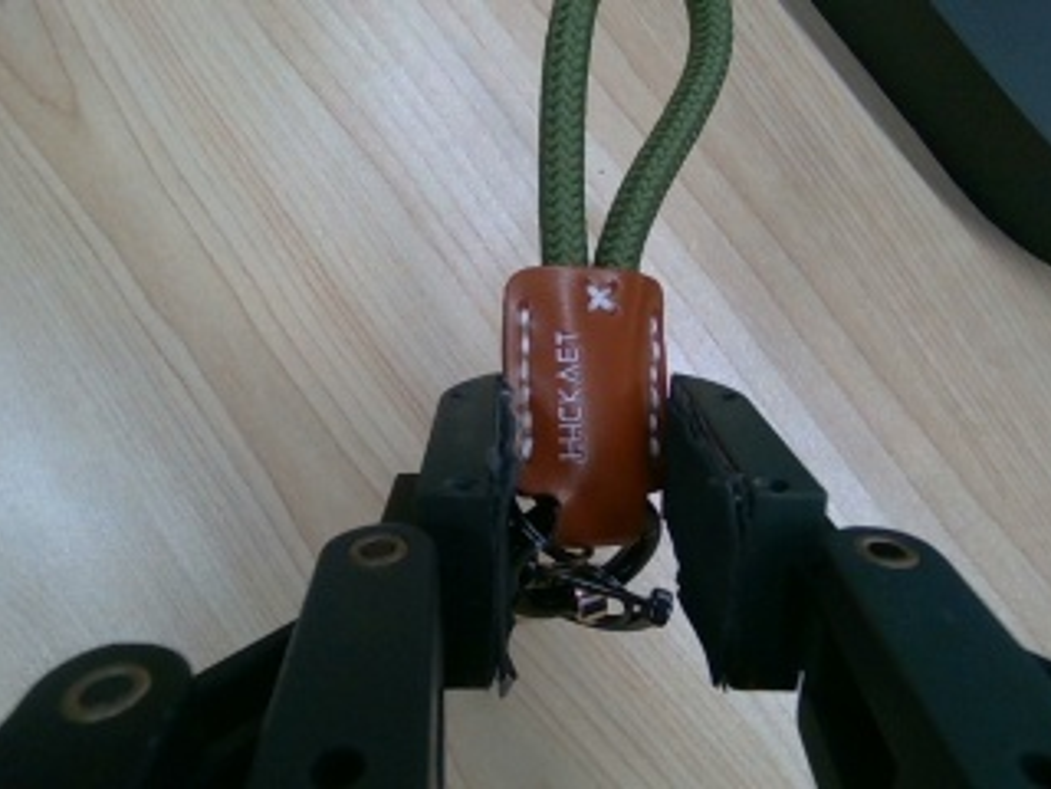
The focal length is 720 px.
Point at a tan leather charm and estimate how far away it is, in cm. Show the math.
Location: (582, 313)
Opposite edges: (584, 267), (584, 544)
Apparent span = 544 - 267 = 277 px
Real span: about 3.8 cm
Distance = focal length * real span / apparent span = 720 * 3.8 / 277 = 9.9 cm
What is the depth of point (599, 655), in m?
0.175
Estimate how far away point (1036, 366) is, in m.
0.188
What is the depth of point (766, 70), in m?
0.196
